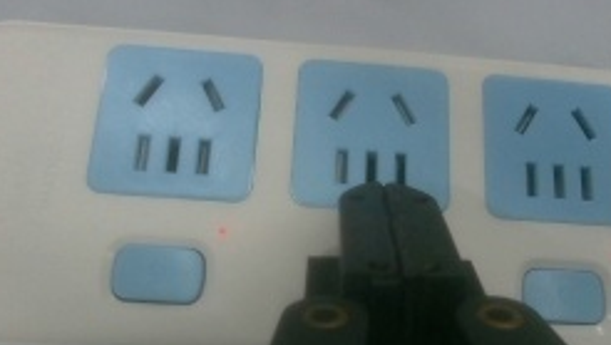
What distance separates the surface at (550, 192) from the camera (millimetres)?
approx. 116 millimetres
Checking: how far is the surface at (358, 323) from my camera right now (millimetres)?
approx. 70 millimetres
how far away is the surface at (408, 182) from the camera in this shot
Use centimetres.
approx. 11.5 centimetres
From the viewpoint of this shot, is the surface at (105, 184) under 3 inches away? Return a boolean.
false
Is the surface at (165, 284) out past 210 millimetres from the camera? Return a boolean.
false
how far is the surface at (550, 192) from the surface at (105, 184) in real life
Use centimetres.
approx. 9.5 centimetres
